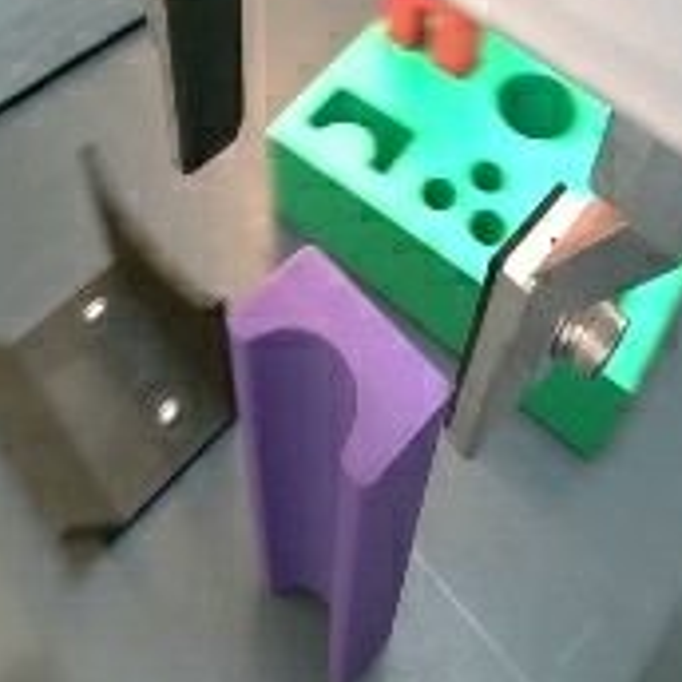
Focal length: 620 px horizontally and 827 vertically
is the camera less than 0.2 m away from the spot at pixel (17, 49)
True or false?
False.
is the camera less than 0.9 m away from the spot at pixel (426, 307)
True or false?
True.
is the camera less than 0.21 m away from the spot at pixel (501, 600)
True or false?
False.
